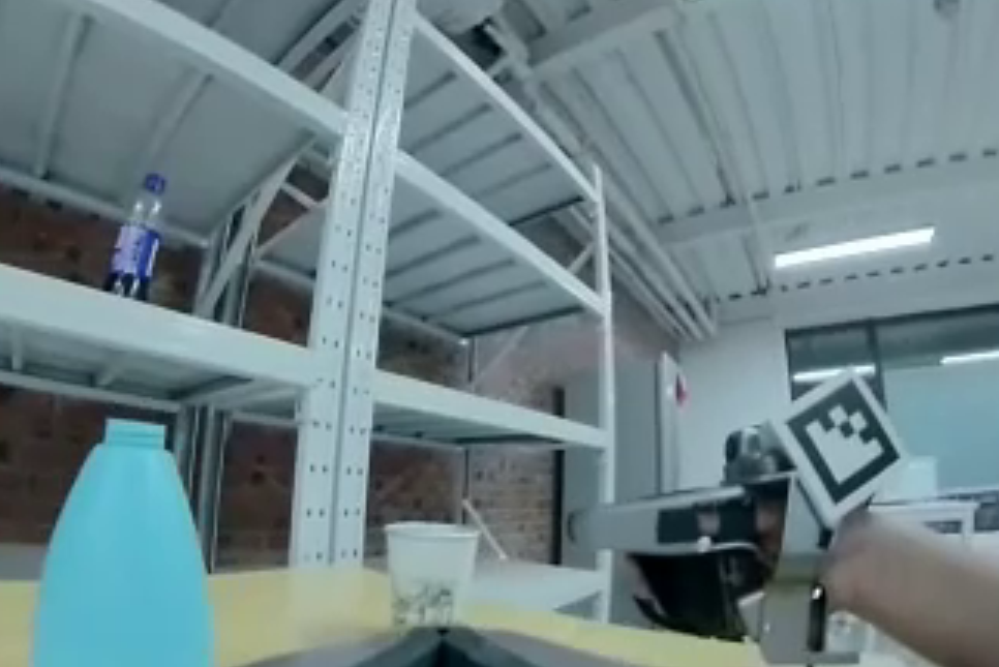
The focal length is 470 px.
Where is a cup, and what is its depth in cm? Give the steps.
Pixel: (432, 572)
Opposite edges: (389, 573), (473, 573)
Span in pixels = 473 - 389 = 84 px
Real span ≈ 6.1 cm
Distance from the camera = focal length × real span / span in pixels = 470 × 6.1 / 84 = 34.1 cm
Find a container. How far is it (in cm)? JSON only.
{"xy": [119, 566], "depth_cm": 14.6}
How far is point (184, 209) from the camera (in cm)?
96.0
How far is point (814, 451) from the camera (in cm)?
20.1
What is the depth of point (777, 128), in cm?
216.6
